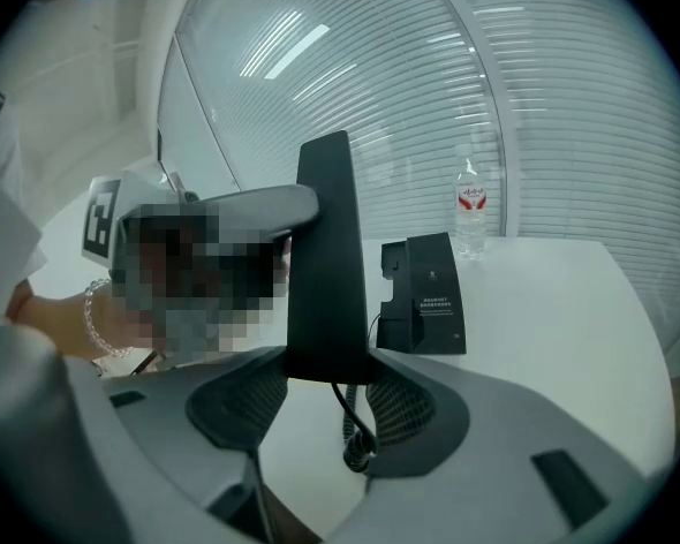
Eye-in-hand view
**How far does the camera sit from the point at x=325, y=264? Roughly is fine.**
10 cm from the camera.

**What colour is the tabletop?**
White

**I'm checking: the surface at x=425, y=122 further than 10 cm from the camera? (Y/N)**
Y

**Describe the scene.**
A fisheye view shows a white table in a room with blinds along glass panels. On the table are a clear bottle and an open black box with small printed text, with a dark cord nearby. Grey gripper parts fill the foreground around an upright black slab, and an arm wearing a beaded bracelet reaches in from the left beside a pixelated area.

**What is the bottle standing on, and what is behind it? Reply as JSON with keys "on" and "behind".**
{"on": "white table", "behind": "window blinds"}

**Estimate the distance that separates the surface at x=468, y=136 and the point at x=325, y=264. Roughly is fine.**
Roughly 47 cm in a straight line.

